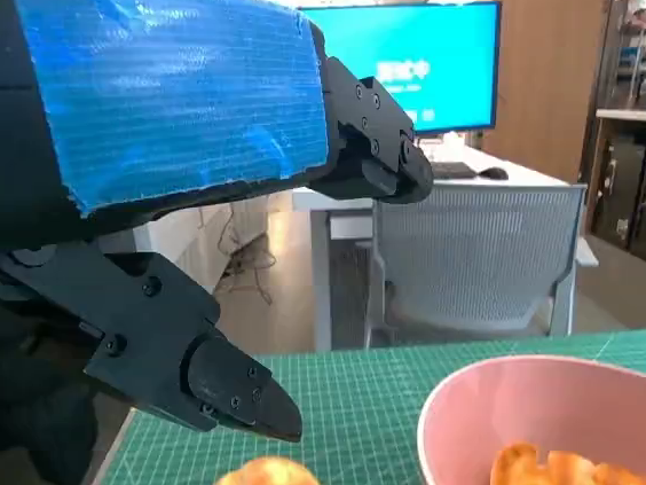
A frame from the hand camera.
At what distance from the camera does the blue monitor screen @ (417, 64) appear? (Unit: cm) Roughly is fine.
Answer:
Estimated at 124 cm.
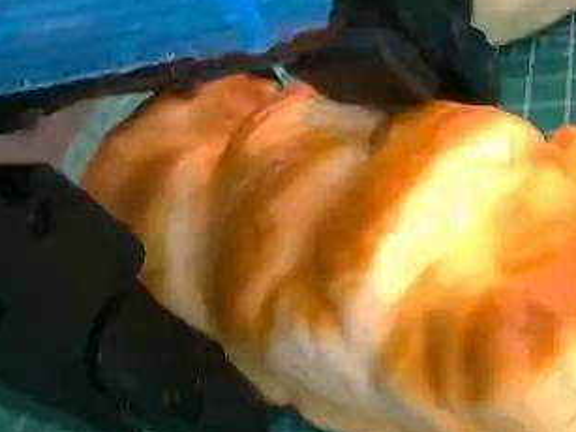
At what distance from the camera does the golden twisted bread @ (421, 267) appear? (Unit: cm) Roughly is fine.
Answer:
Estimated at 9 cm.
